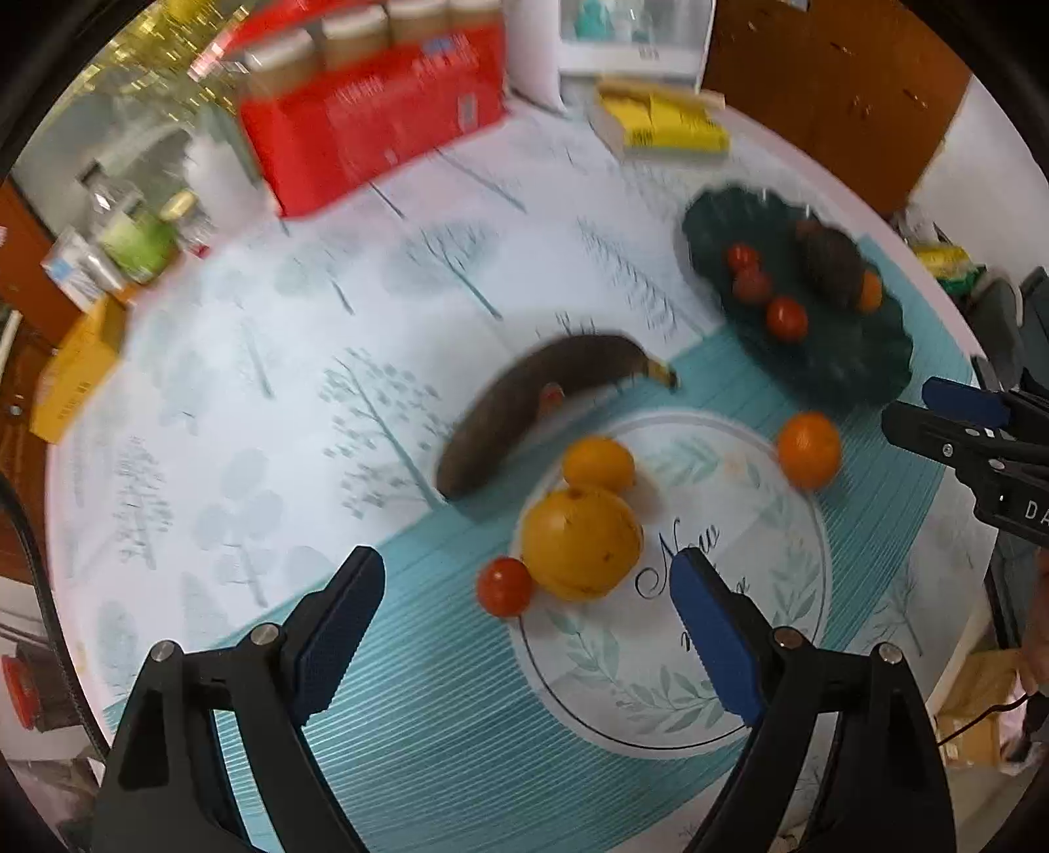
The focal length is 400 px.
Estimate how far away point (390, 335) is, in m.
0.253
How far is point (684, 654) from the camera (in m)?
0.181
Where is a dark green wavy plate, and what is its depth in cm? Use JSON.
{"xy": [853, 359], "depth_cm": 23.9}
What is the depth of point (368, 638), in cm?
18.6
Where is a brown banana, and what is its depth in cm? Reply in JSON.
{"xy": [577, 362], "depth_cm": 21.1}
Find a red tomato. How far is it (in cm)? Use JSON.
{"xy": [504, 581], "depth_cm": 17.4}
